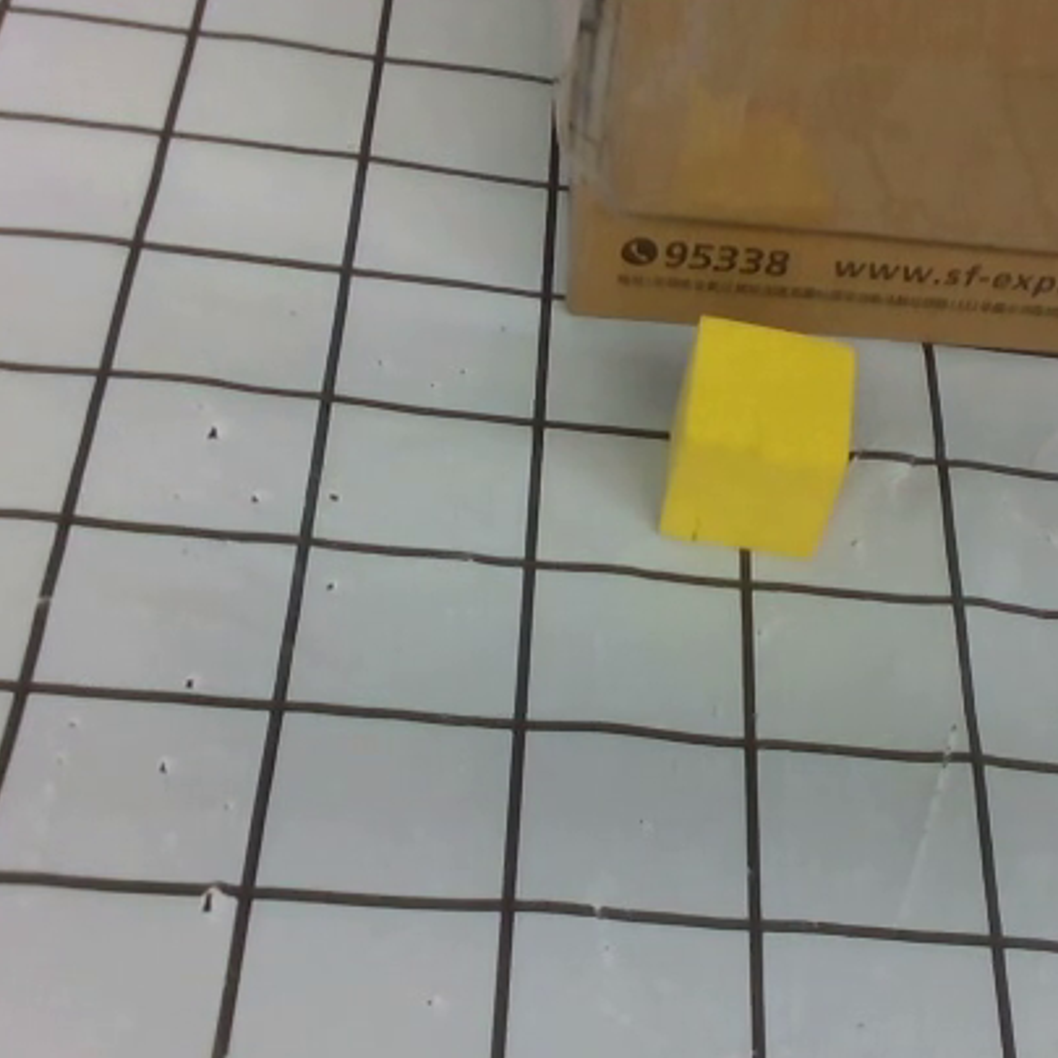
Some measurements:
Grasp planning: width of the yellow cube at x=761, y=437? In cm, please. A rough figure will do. 4 centimetres
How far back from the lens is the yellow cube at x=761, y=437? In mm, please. 335 millimetres
